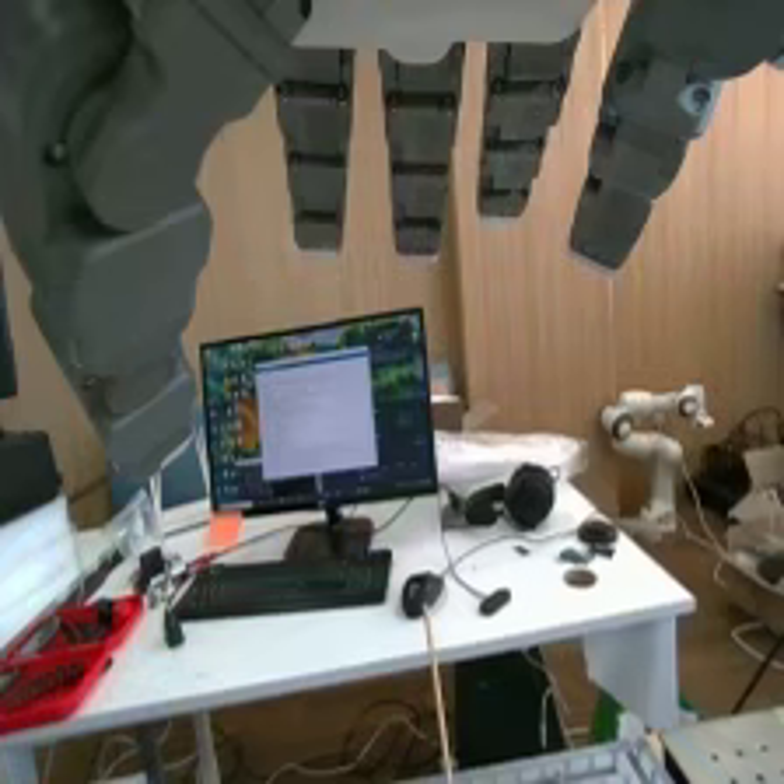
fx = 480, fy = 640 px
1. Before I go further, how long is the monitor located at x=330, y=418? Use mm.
531 mm
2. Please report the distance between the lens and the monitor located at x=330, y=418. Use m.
1.124 m
